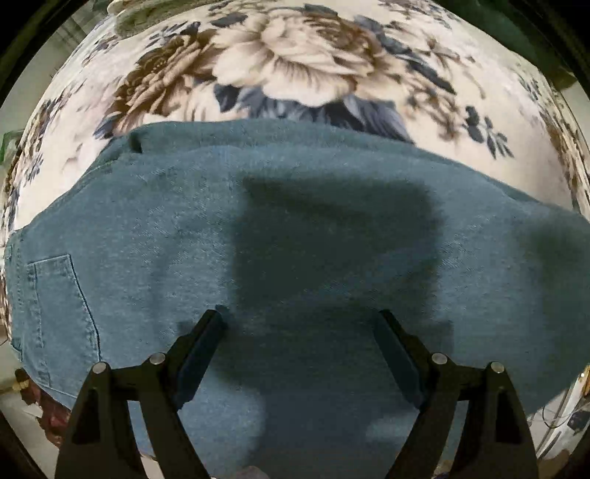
Question: Which is closer: the surface at <303, 400>, the point at <302, 62>?
Answer: the surface at <303, 400>

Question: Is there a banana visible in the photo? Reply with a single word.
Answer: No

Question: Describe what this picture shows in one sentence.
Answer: Two black gripper fingers reach over a piece of blue denim clothing with a stitched pocket, spread out on a cream fabric with a brown and grey-blue floral pattern.

